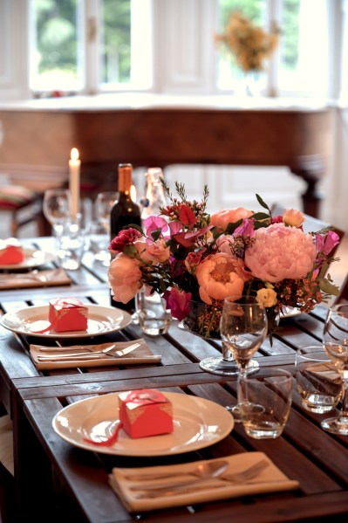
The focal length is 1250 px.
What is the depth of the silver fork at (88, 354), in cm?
221.4
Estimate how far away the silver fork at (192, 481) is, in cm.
168.7
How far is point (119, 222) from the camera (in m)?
2.665
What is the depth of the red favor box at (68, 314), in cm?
236.0
